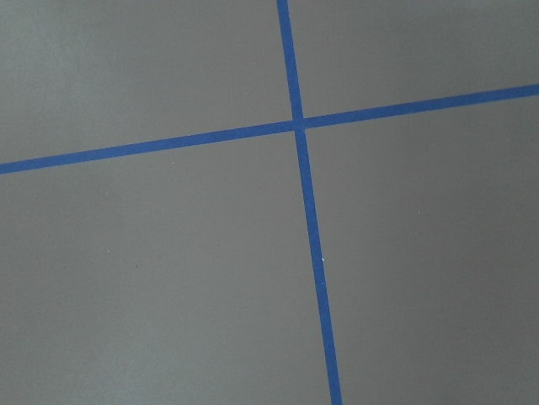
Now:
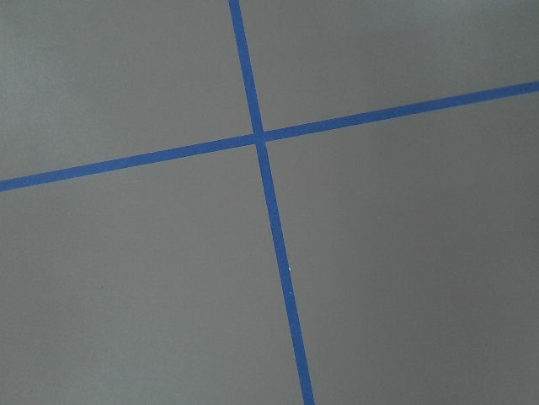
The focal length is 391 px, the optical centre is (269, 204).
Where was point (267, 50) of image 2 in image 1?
[311, 33]
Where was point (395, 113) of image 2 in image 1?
[442, 104]
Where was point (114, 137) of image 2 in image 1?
[152, 118]
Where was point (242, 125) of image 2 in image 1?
[281, 110]
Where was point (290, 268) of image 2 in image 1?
[323, 259]
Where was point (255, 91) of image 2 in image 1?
[297, 76]
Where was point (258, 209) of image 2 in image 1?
[294, 198]
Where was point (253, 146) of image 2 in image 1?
[292, 133]
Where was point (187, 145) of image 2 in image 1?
[225, 129]
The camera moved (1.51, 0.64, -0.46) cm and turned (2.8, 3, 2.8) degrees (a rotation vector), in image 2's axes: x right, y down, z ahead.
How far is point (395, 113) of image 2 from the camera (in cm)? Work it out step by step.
Match in image 1: (442, 104)
Lens distortion: small
Without the rotation = (442, 104) rotated by (-2.8, -3, -2.8) degrees = (412, 118)
Shift in x = 412 - 395 = 17 px
Pixels from centre = 412 - 269 = 143 px
Depth = (focal length × move right - pixels from centre × move ahead) / shift = (391 × 1.51 - 143 × (-0.46)) / 17 = (590.41 - (-65.78)) / 17 = 656.19 / 17 = 38.6 cm
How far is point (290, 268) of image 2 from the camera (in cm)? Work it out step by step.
Match in image 1: (323, 259)
Lens distortion: small
Without the rotation = (323, 259) rotated by (-2.8, -3, -2.8) degrees = (306, 276)
Shift in x = 306 - 290 = 16 px
Pixels from centre = 306 - 269 = 37 px
Depth = (focal length × move right - pixels from centre × move ahead) / shift = (391 × 1.51 - 37 × (-0.46)) / 16 = (590.41 - (-17.02)) / 16 = 607.43 / 16 = 38.0 cm
